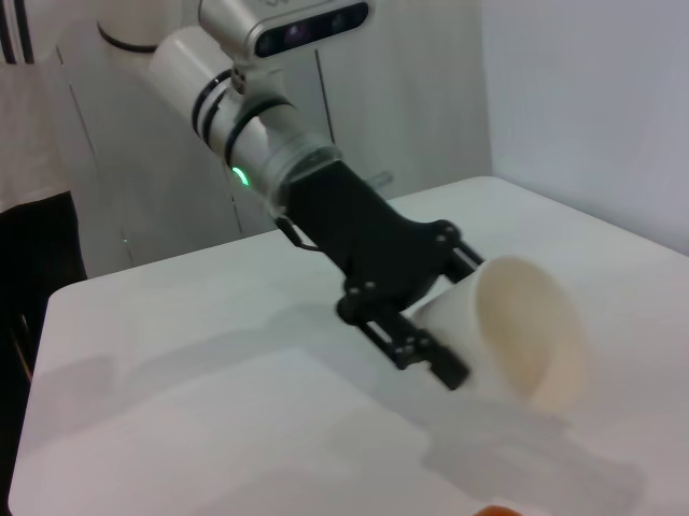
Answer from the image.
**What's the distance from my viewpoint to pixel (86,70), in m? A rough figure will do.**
around 1.57 meters

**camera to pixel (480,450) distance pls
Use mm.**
around 431 millimeters

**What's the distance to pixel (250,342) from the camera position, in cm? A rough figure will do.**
around 60 centimeters

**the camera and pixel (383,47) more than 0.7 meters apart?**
yes

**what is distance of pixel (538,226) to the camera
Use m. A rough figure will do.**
around 0.76 meters

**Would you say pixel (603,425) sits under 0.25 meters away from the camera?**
no

